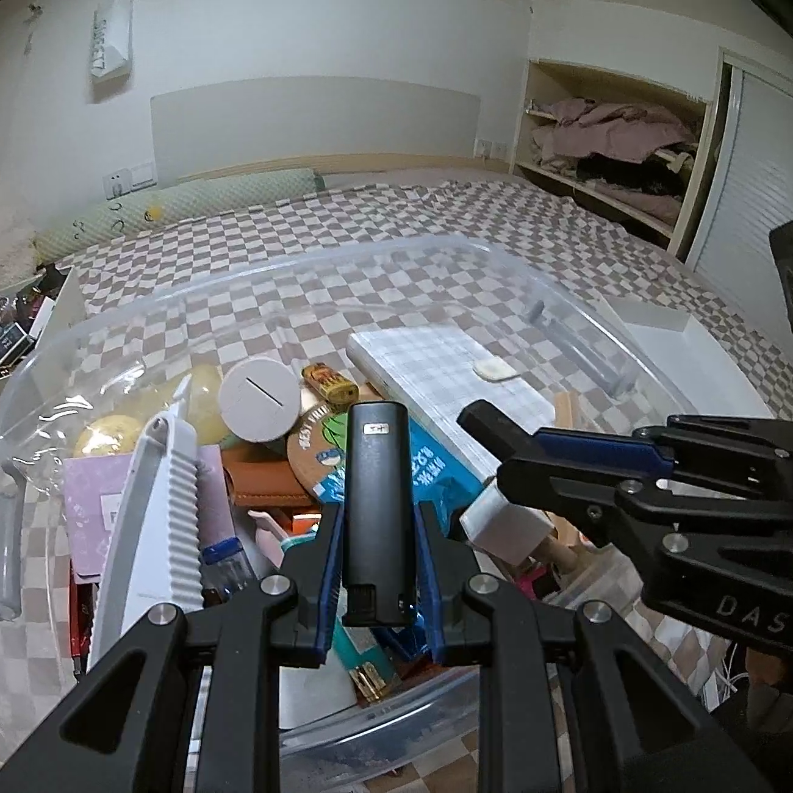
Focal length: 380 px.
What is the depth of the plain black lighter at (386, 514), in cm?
11.7
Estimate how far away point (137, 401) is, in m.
0.197
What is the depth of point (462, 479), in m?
0.185
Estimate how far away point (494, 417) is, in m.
0.134
